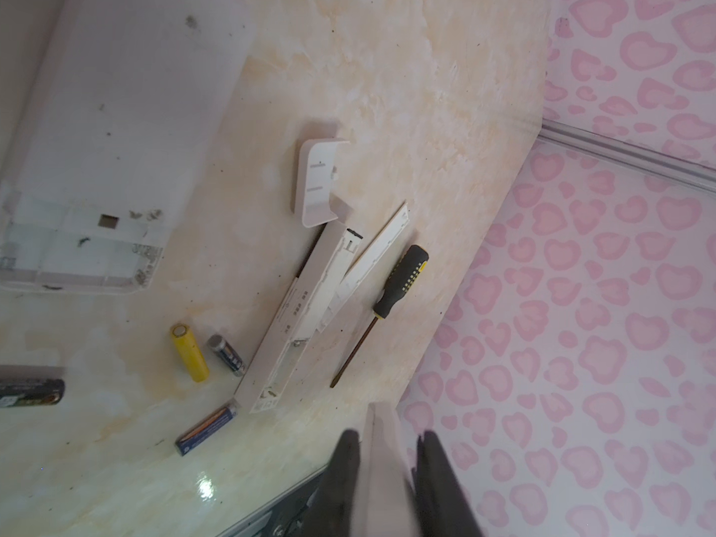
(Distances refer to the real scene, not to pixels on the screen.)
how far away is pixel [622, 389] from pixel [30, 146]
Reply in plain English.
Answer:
The distance is about 847 mm.
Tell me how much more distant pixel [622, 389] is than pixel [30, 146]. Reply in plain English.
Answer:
About 508 mm further away.
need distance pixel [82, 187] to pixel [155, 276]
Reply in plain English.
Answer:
Looks like 63 mm.
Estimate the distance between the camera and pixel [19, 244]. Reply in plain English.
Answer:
Its depth is about 126 mm.
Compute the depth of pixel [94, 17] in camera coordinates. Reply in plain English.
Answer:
The depth is 108 mm.
